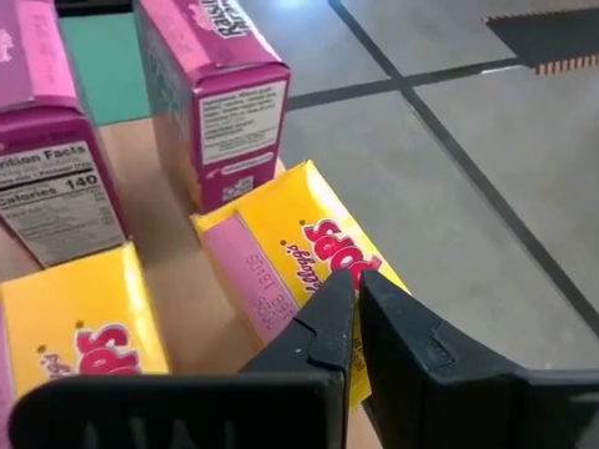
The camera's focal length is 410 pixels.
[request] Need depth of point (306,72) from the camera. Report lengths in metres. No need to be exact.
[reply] 1.8 metres
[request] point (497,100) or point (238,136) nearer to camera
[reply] point (238,136)
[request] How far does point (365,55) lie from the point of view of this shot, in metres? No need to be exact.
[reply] 1.9 metres
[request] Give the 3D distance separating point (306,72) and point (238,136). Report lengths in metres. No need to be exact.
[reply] 1.7 metres
